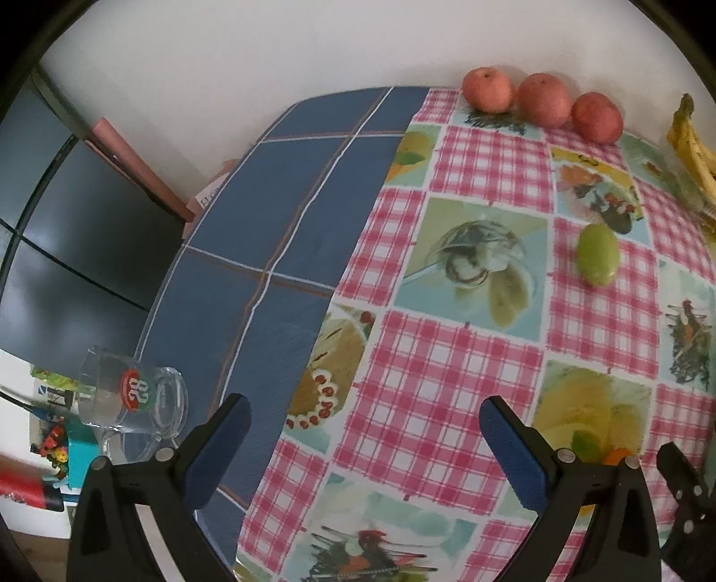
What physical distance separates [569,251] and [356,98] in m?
0.399

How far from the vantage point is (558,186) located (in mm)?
193

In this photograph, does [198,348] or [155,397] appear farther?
[198,348]

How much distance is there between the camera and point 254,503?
0.179 meters

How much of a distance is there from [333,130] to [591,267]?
0.360 metres

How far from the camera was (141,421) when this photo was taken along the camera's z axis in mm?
184

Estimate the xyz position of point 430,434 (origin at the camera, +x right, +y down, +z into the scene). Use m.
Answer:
(0.046, 0.079, 0.167)

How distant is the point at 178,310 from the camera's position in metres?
0.289

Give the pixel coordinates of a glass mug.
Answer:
(134, 396)

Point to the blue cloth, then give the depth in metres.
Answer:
(276, 233), 0.276 metres

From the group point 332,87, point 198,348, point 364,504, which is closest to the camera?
point 364,504

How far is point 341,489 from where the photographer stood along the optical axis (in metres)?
0.169

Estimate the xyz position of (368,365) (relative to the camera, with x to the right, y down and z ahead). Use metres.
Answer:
(0.004, 0.036, 0.197)

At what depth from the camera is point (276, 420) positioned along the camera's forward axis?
0.203 m

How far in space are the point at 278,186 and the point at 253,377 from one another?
236 millimetres

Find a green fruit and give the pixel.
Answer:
[598,261]

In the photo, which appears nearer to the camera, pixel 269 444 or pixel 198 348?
pixel 269 444

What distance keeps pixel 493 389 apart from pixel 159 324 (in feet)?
1.260

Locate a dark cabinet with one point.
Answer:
(66, 233)

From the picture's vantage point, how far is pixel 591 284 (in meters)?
0.162

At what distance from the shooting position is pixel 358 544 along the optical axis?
148 millimetres
